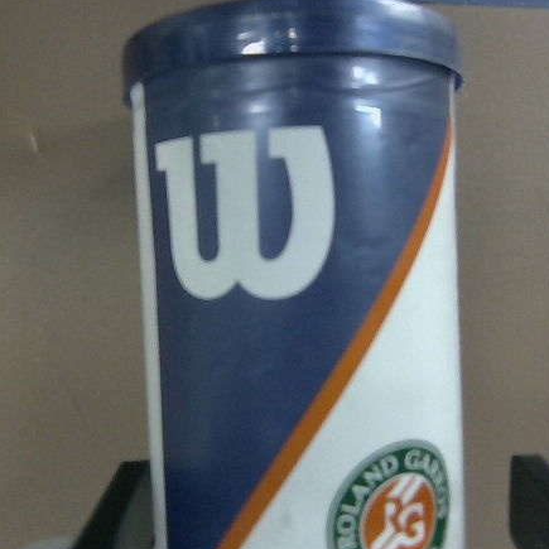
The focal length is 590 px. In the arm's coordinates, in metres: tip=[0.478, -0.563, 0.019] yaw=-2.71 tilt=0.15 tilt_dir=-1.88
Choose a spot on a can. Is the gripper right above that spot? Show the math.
Can: at (294, 138)
Going straight down, the gripper lands at: (315, 446)
Error right in the picture ~ -0.013 m
Error up in the picture ~ 0.079 m
Picture right, in the arm's axes = (cos(yaw), sin(yaw)) = (cos(-2.71), sin(-2.71)) = (-0.908, -0.418)
Picture up, in the arm's axes = (-sin(yaw), cos(yaw)) = (0.418, -0.908)
Move = error right * picture right + error up * picture up = -0.013 * (-0.908, -0.418) + 0.079 * (0.418, -0.908) = (0.045, -0.066) m
New position = tip + move = (0.478, -0.563) + (0.045, -0.066) = (0.523, -0.629) m
Distance to move = sqrt(0.045**2 + (-0.066)**2) = 0.080 m
Lined up (within 0.02 m)? 0.080 >= 0.02, so no
